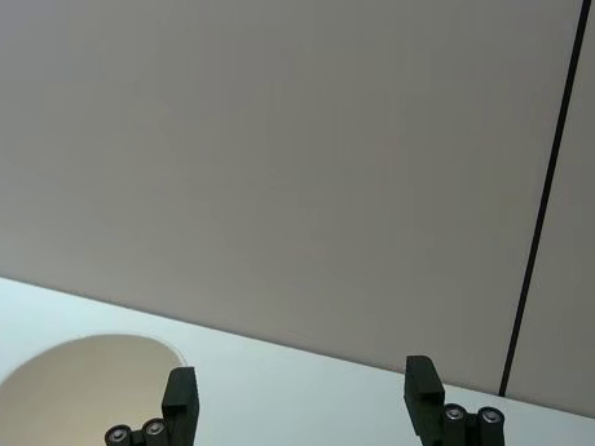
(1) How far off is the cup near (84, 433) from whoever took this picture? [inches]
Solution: Approximately 10.5 inches.
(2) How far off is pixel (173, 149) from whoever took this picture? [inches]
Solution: Approximately 16.1 inches.
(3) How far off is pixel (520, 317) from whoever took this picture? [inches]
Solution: Approximately 14.0 inches.
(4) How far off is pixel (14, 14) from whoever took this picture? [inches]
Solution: Approximately 16.3 inches.
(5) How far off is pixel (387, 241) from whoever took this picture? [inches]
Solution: Approximately 14.6 inches.
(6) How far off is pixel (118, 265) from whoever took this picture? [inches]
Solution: Approximately 19.1 inches.
